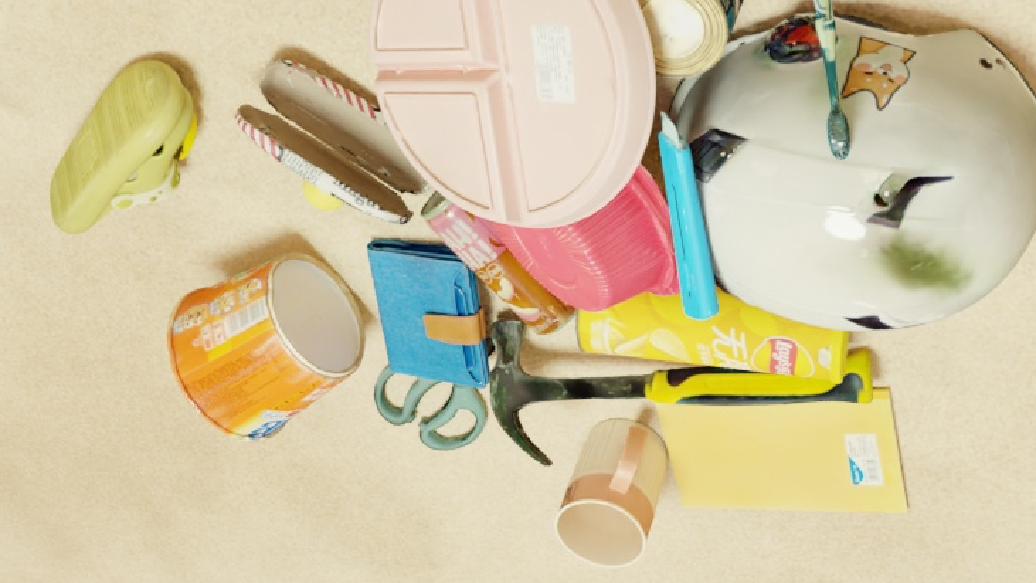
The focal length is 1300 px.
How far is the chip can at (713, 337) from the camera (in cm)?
104.4
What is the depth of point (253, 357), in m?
1.091
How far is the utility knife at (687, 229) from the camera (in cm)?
88.0
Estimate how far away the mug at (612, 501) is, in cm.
115.3
